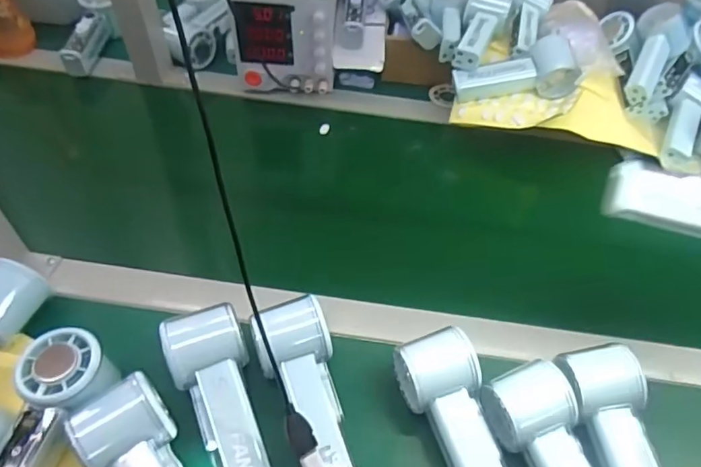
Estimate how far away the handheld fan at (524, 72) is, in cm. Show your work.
Opposite edges: (457, 100), (574, 56)
True span ≈ 16.0 cm
Span in the image = √((574 - 457)² + (100 - 56)²) = 125 px
Focal length ≈ 520 px
Distance from the camera = focal length × true span / span in the image = 520 × 16.0 / 125 = 66.6 cm
